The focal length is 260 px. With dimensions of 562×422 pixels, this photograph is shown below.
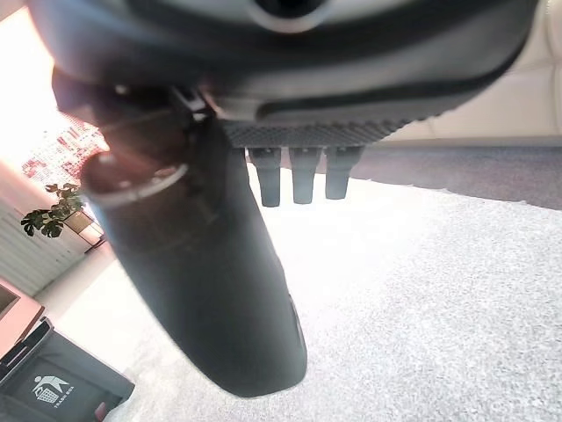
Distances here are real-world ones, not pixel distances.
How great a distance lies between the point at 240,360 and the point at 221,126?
6.0 cm

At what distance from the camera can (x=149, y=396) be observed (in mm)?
803

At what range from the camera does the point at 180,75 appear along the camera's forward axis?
0.049 metres

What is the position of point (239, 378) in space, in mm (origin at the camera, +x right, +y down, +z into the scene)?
(-11, 44, 74)

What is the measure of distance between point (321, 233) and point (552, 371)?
2.138 ft

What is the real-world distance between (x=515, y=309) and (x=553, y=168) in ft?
1.170

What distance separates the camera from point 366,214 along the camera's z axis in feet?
2.778

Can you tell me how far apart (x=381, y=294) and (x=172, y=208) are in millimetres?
599

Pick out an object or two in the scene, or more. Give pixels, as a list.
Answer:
- dark bin [52, 386]

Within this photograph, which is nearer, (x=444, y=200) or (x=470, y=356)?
(x=470, y=356)

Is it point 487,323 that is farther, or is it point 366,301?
point 366,301

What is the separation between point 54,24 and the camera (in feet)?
0.137

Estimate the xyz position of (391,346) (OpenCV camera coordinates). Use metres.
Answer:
(0.200, 0.230, 0.481)

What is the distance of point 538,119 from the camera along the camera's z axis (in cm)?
50.3

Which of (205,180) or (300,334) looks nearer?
(205,180)

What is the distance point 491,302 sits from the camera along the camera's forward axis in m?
0.433

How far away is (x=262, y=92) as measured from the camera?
0.174ft

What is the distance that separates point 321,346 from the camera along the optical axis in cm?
57.3
